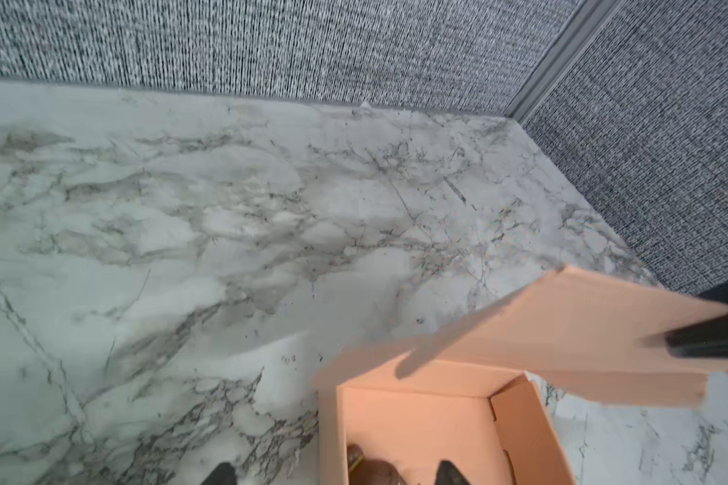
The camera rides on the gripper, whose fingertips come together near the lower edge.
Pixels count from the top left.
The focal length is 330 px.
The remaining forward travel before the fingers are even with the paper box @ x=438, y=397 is 121 millimeters.
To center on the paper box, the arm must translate right.
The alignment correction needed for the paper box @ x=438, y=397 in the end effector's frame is 80 millimeters right and 86 millimeters down.
